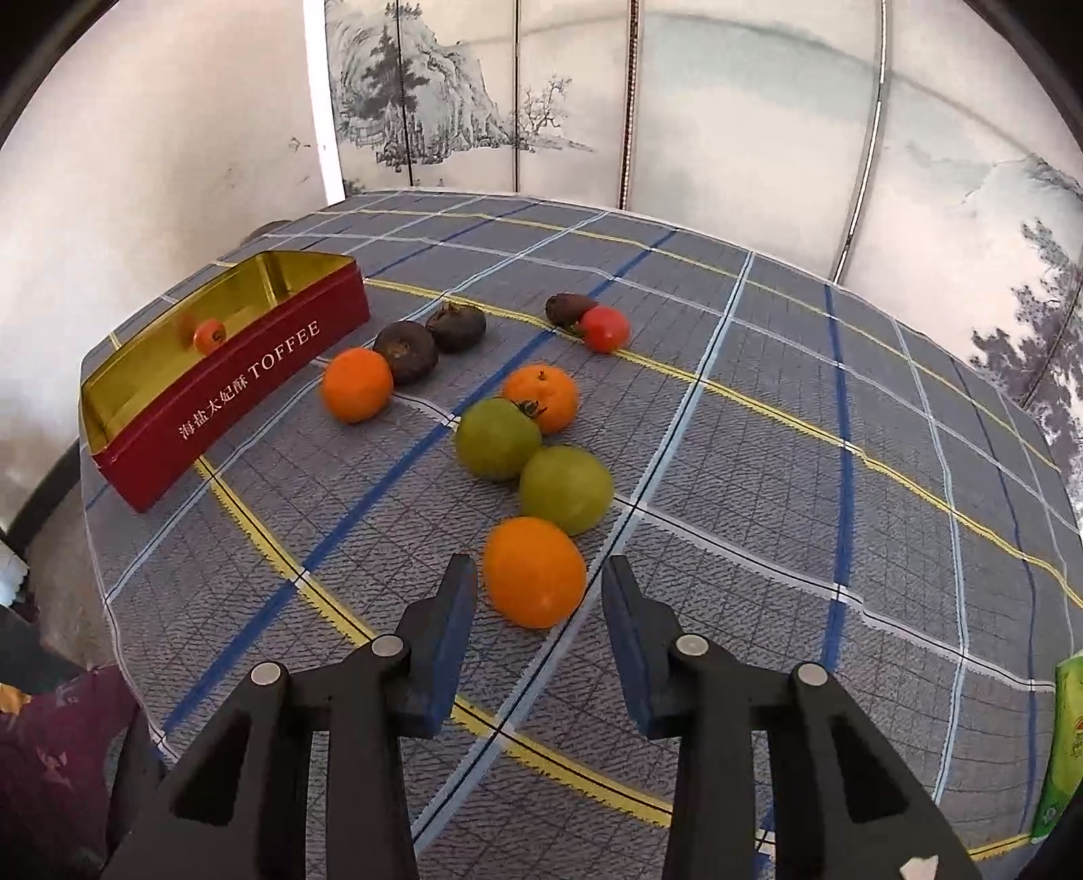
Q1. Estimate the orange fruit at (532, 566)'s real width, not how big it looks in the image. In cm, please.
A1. 3

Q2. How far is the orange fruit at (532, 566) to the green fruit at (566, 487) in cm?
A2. 4

